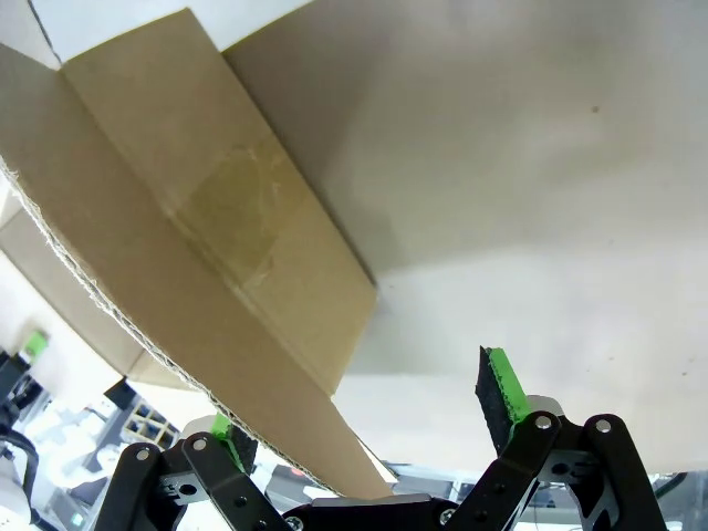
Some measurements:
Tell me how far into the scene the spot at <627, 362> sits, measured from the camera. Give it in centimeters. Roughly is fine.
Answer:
About 28 cm
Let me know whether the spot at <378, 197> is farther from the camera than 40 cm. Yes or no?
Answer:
No
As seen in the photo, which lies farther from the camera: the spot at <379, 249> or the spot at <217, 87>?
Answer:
The spot at <379, 249>
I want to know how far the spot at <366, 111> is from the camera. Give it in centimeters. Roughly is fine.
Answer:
About 22 cm
